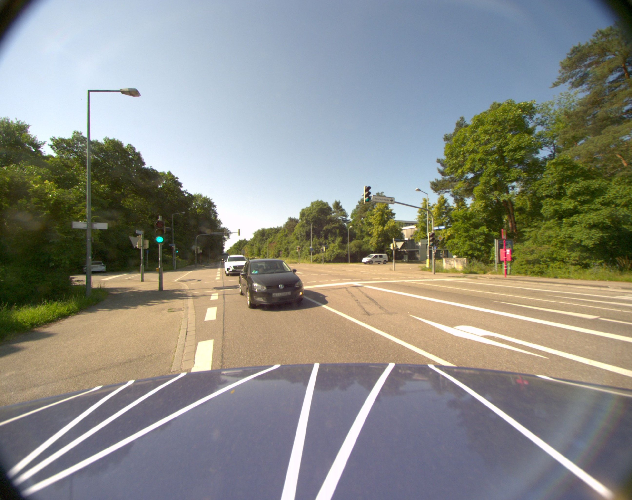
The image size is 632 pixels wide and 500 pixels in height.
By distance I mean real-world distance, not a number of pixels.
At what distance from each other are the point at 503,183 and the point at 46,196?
2963cm

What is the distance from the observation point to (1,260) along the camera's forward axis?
764cm

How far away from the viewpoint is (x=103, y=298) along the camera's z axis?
28.7 feet

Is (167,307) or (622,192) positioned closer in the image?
(167,307)

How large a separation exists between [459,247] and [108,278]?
32360 millimetres

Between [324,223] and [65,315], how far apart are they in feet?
163

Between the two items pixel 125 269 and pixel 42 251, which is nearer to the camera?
pixel 42 251

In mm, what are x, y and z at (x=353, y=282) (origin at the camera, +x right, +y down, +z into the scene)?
(2022, 1671, 12475)

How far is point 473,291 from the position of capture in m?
9.37

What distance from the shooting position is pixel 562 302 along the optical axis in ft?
23.8

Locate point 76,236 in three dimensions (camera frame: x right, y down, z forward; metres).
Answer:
(-9.29, -0.60, 8.57)

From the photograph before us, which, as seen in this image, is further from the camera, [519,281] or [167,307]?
[519,281]

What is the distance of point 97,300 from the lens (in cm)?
859

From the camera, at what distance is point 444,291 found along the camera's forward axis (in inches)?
370

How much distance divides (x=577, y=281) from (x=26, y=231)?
25652 millimetres

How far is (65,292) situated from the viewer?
8185 mm

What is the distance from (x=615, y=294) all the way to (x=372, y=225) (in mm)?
38978

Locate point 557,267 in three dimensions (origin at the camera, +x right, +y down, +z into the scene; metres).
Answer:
(15.94, 1.02, 14.75)

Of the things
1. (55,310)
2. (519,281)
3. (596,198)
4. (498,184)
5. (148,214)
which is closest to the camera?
(55,310)

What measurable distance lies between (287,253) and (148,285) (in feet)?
180

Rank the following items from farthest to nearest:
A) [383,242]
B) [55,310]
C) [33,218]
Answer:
[383,242] → [33,218] → [55,310]

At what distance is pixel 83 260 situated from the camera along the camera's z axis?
346 inches

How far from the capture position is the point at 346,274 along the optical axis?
17660 mm
